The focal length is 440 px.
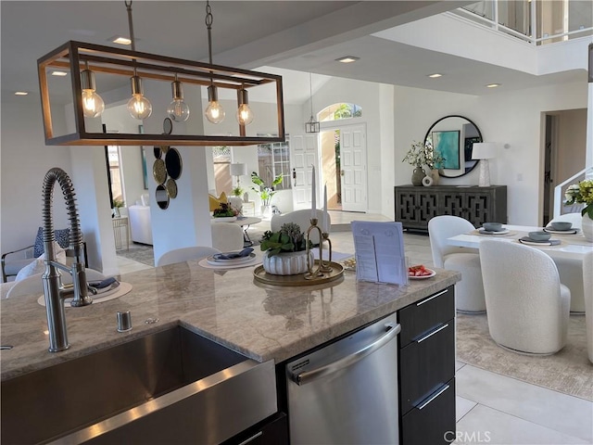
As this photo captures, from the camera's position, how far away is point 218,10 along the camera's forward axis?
9.40 feet

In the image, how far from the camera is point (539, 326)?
3125 mm

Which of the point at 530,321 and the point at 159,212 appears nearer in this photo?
the point at 530,321

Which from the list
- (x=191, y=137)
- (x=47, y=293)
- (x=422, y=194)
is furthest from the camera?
(x=422, y=194)

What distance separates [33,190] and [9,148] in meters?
0.60

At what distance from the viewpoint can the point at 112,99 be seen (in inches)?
215

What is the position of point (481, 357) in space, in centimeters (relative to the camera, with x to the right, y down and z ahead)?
(135, 98, 324)

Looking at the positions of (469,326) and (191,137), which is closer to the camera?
(191,137)

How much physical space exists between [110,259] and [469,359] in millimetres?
5029

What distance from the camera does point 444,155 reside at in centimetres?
838

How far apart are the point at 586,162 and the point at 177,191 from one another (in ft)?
16.7

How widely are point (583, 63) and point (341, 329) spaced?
6153 mm

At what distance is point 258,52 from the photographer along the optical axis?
365 centimetres

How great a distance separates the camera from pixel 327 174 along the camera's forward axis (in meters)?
13.2

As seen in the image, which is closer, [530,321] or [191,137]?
[191,137]

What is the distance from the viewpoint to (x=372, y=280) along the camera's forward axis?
6.66 ft

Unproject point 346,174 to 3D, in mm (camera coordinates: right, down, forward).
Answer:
(1278, -1230, 11430)

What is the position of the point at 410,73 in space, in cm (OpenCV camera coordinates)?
(139, -181, 540)

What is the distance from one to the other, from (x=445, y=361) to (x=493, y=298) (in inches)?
55.8

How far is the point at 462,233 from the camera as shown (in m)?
4.38

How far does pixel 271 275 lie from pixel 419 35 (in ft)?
9.92

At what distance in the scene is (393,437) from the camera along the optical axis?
1.81 metres

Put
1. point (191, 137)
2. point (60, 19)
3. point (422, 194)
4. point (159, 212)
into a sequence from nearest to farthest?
point (191, 137)
point (60, 19)
point (159, 212)
point (422, 194)
